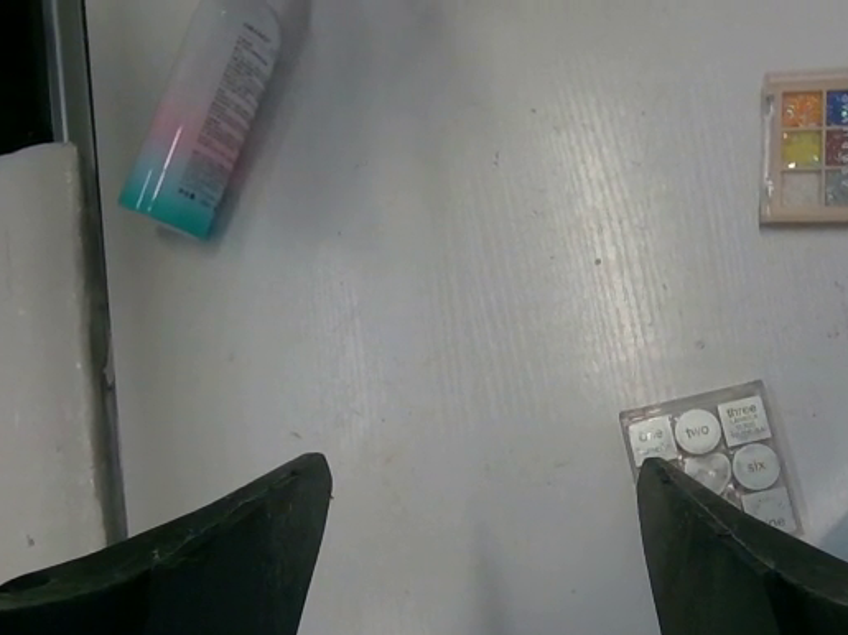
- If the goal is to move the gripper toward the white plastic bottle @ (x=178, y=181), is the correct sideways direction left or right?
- Left.
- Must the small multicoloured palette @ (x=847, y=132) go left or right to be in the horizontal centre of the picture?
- Left.
